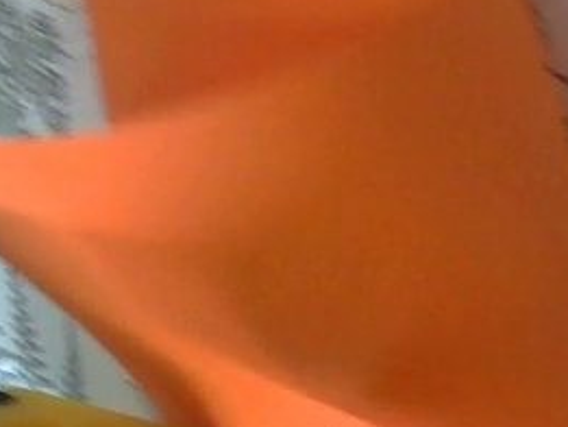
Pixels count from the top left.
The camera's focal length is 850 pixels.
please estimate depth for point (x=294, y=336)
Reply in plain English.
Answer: In camera coordinates, point (x=294, y=336) has a depth of 0.117 m.
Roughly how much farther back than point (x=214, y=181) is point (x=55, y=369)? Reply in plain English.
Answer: Along the optical axis, point (x=55, y=369) lies beyond point (x=214, y=181) by 0.063 m.
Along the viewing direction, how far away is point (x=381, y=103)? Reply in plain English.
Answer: The distance between the lens and point (x=381, y=103) is 0.097 m.
